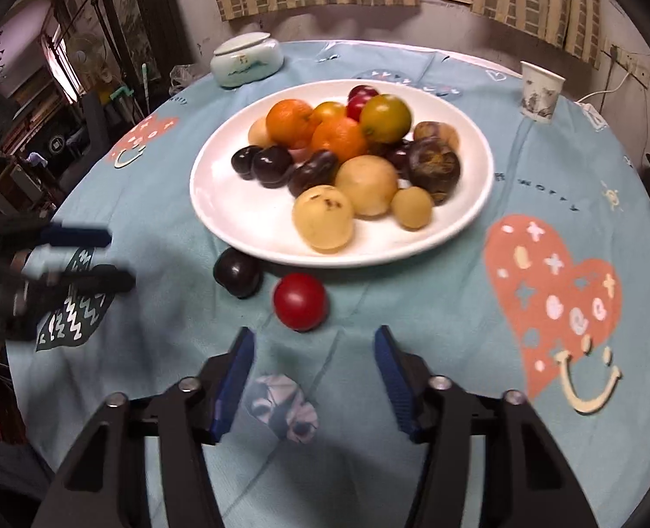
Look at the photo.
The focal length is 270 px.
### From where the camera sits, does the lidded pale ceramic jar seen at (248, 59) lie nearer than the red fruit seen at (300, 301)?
no

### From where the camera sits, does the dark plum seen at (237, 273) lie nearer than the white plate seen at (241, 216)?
yes

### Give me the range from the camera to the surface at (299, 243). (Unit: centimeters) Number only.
17.5

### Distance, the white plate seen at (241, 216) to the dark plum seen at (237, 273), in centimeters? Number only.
5.8

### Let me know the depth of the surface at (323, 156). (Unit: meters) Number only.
0.166

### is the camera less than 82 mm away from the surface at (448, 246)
no

